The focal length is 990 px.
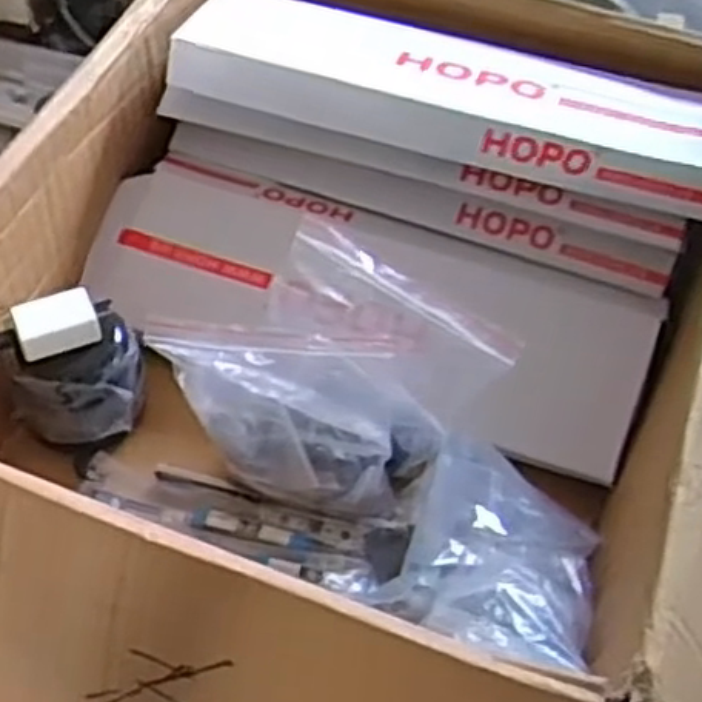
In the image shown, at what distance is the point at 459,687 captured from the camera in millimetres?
436

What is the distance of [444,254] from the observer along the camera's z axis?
80.7 cm

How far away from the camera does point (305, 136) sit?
2.564 ft

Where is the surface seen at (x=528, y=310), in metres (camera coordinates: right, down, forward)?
(0.137, -0.031, 0.781)

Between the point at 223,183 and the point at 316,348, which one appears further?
the point at 223,183

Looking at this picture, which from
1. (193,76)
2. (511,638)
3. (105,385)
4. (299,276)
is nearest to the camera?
(511,638)

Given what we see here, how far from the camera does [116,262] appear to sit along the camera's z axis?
0.789 meters

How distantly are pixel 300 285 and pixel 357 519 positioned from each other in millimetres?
185

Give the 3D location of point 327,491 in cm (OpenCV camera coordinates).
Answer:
(-1.6, 9.2, 63.9)

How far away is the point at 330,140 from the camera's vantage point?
776 millimetres

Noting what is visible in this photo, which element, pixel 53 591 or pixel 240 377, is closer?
pixel 53 591

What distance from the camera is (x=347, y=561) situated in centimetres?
65.8

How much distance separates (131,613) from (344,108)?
0.432 meters

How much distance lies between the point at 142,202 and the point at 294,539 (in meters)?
0.315

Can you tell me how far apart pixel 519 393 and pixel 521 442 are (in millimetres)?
39

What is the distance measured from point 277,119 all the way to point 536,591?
0.419 m

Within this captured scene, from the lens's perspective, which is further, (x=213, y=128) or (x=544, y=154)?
(x=213, y=128)

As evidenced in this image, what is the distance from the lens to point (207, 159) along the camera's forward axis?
2.716 feet

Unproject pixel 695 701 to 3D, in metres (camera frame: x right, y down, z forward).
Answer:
(0.169, 0.173, 0.488)

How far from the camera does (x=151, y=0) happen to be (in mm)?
788

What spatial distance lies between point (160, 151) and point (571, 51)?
0.341m

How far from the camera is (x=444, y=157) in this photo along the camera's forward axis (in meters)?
0.750

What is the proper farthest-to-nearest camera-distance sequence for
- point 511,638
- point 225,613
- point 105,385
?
1. point 105,385
2. point 511,638
3. point 225,613
